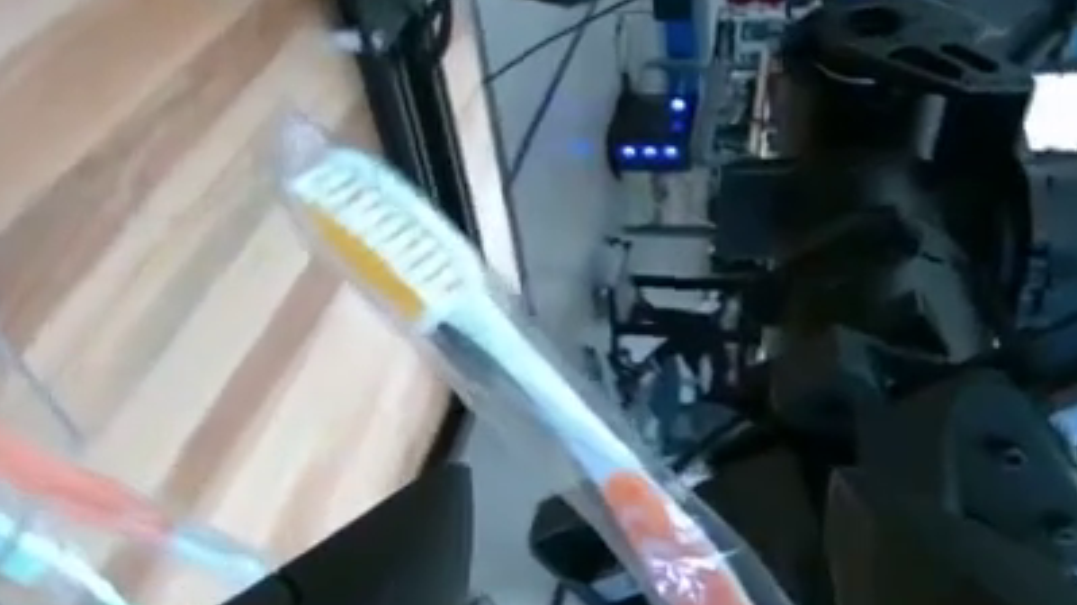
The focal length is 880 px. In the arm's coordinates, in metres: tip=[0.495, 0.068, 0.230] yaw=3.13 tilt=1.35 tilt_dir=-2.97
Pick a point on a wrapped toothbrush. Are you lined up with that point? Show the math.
Wrapped toothbrush: at (543, 444)
Where the gripper would land if lowered straight down: left of the picture
Gap right in the picture ≈ 0.018 m
Gap up in the picture ≈ 0.000 m
Picture right, in the arm's axes = (cos(yaw), sin(yaw)) = (cos(3.13), sin(3.13)) = (-1.000, 0.012)
Picture up, in the arm's axes = (-sin(yaw), cos(yaw)) = (-0.012, -1.000)
Move = gap right × picture right + gap up × picture up = 0.018 × (-1.000, 0.012) + 0.000 × (-0.012, -1.000) = (-0.018, 0.000) m
Target = tip + move = (0.495, 0.068) + (-0.018, 0.000) = (0.477, 0.068) m
Distance to move = √((-0.018)² + 0.000²) = 0.018 m
Lined up (within 0.02 m)? 0.018 < 0.02, so yes
